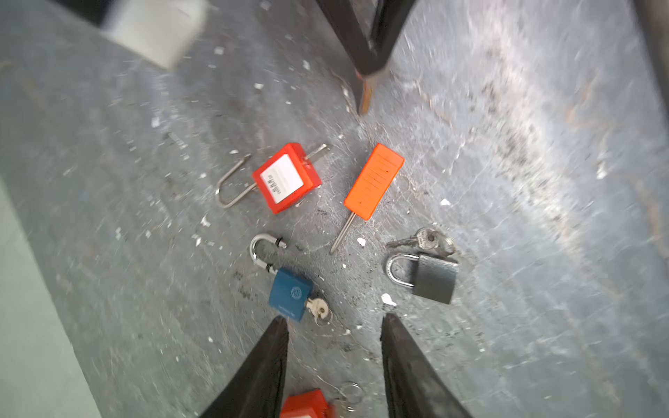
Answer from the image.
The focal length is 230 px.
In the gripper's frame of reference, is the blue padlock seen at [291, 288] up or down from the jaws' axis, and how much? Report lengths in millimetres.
down by 75 mm
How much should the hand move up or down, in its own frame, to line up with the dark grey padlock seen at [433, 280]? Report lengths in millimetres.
down by 42 mm
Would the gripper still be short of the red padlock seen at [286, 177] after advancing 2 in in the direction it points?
yes
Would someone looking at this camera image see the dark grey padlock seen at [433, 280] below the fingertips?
no
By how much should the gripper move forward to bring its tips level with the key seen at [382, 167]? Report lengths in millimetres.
79 mm
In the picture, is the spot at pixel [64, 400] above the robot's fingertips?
no
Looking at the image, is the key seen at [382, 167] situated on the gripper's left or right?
right
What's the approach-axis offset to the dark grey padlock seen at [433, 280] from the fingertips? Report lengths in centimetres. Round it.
7 cm
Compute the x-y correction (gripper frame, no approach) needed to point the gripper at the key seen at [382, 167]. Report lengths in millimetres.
right by 32 mm, then up by 37 mm
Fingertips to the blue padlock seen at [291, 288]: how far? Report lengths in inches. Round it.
5 in
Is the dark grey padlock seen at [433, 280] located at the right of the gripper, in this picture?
yes
